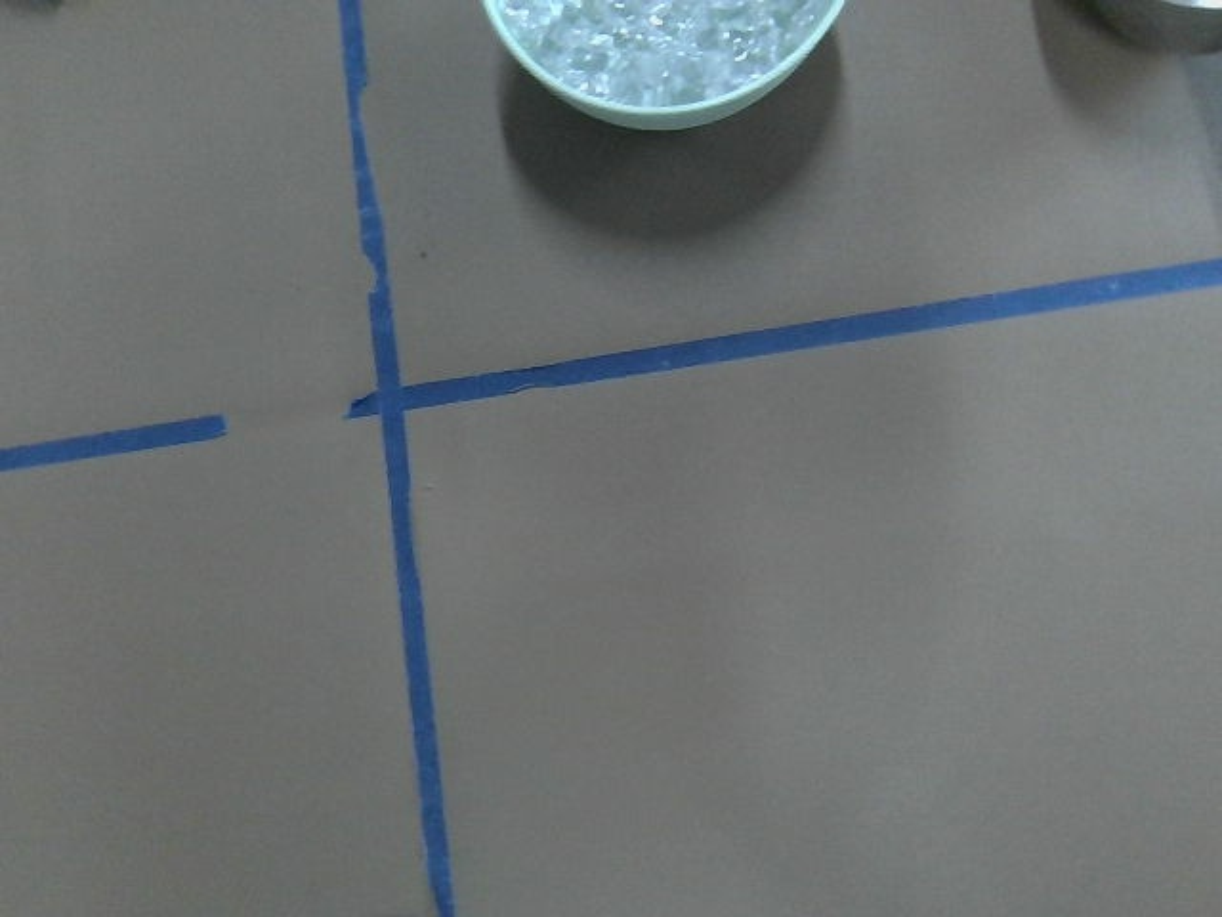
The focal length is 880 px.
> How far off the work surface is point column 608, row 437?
0.000 m.
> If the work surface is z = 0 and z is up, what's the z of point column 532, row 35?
0.024 m.
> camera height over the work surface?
0.350 m.
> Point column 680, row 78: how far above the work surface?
0.017 m.
